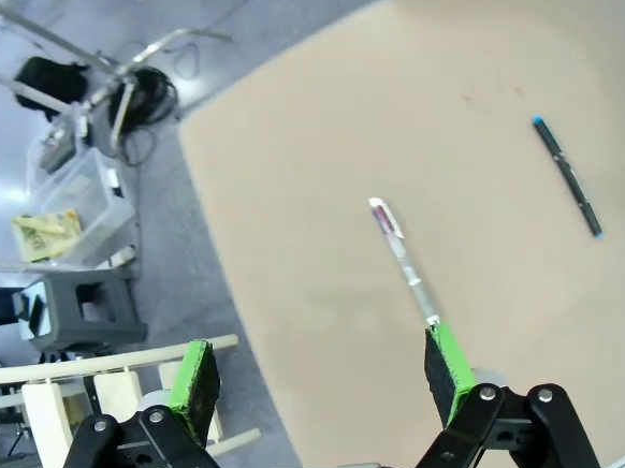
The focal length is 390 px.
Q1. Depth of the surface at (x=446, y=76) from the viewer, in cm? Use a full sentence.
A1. Seen from the camera, the surface at (x=446, y=76) lies at a depth of 36.9 centimetres.

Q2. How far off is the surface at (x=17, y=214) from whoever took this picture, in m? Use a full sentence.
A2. The distance between the lens and the surface at (x=17, y=214) is 2.136 metres.

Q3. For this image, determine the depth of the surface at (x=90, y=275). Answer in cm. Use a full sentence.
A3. The camera is separated from the surface at (x=90, y=275) by 141.1 centimetres.

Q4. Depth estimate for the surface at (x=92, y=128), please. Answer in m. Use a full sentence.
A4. The estimated depth of the surface at (x=92, y=128) from the camera is 1.859 metres.

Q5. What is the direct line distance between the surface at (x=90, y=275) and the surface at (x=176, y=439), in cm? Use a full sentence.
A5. The distance separating the surface at (x=90, y=275) and the surface at (x=176, y=439) is roughly 159.3 centimetres.

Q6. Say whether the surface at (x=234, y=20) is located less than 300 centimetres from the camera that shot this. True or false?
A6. true

